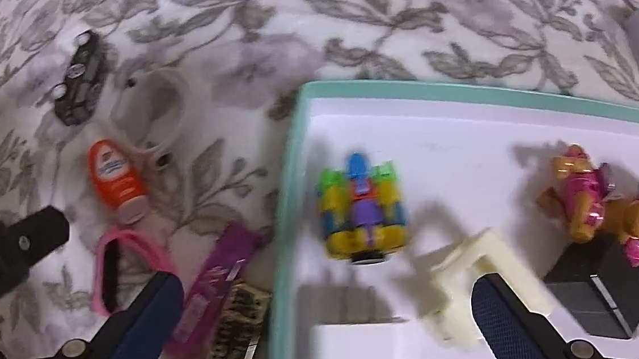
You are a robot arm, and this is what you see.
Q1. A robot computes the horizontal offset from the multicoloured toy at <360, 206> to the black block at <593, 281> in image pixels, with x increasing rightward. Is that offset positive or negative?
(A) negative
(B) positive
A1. B

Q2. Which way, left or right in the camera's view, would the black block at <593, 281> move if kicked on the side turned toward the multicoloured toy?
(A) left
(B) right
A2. B

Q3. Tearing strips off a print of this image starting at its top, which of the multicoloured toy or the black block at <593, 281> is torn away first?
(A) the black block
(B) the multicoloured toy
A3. B

